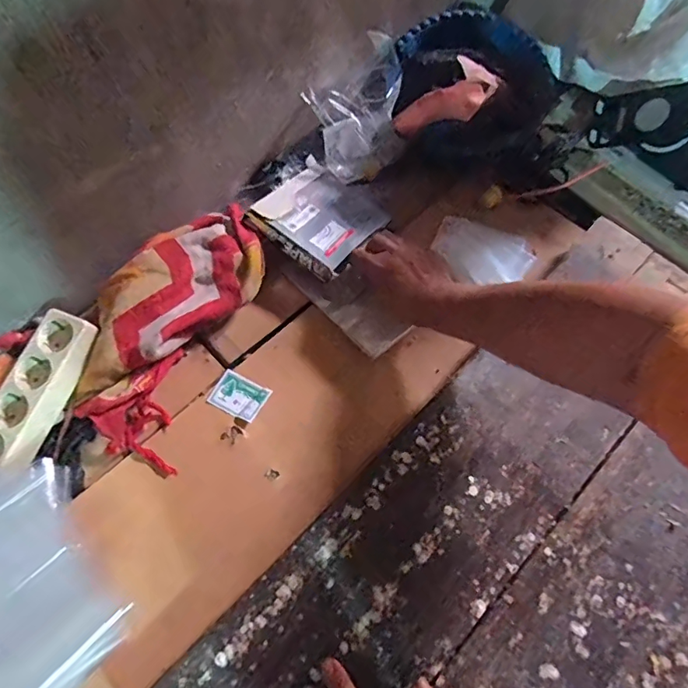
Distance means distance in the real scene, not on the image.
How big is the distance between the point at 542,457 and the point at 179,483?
1.263ft

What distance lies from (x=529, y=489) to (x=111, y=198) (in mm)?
535

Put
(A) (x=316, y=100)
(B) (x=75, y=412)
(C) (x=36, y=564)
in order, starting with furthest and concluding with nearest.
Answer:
(A) (x=316, y=100), (B) (x=75, y=412), (C) (x=36, y=564)

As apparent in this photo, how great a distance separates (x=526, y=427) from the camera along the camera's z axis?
1.733 ft

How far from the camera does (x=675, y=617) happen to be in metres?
0.447

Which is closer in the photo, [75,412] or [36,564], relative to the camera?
[36,564]

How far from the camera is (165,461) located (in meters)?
0.540

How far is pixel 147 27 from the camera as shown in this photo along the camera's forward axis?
1.397 ft

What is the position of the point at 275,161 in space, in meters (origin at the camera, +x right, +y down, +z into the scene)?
(-0.092, -0.245, 0.663)

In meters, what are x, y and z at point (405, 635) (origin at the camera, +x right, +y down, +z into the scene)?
(0.055, 0.265, 0.449)

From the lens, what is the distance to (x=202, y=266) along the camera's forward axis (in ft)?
1.936

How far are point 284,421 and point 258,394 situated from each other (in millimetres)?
45

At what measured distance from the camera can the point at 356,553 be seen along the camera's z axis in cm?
47.8

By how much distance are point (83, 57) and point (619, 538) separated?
64.7cm

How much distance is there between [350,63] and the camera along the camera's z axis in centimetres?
62.9

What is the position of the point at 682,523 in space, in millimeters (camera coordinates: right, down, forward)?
(329, 175, 481)

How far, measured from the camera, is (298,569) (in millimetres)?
473

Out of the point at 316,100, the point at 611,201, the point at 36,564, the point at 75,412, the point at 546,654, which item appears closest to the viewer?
the point at 546,654

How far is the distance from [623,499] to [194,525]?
0.435 m

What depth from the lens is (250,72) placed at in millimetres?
531

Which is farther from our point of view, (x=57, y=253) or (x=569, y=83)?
(x=569, y=83)

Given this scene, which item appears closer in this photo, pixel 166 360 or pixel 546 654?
pixel 546 654

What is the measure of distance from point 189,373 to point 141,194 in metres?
0.210
